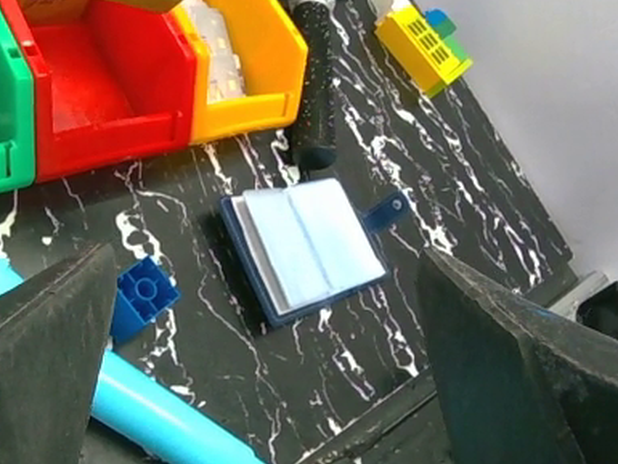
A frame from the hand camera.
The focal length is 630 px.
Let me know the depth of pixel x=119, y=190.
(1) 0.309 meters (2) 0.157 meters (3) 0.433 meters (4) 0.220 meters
(3) 0.433 meters
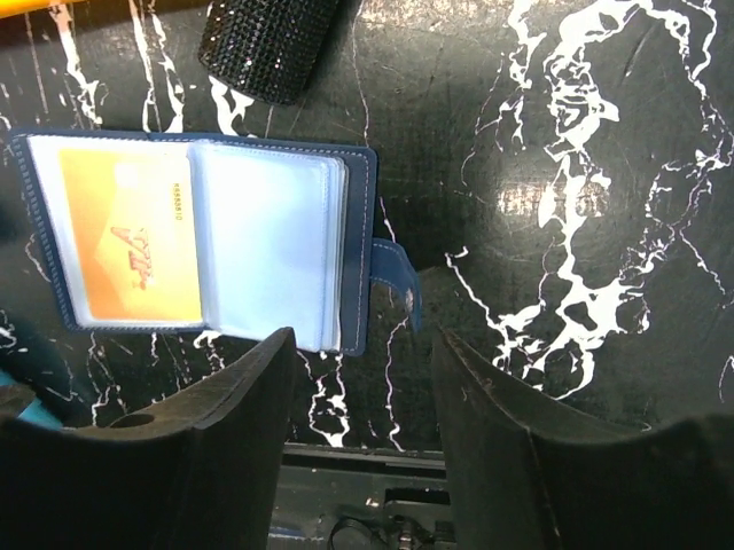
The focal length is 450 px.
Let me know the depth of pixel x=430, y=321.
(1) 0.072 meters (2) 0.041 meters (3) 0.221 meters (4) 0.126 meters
(3) 0.221 meters
